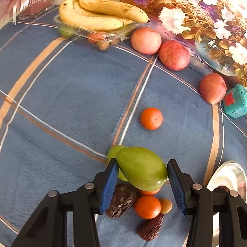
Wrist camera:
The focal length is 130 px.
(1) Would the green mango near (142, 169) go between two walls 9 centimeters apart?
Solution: yep
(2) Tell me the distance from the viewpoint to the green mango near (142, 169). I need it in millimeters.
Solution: 98
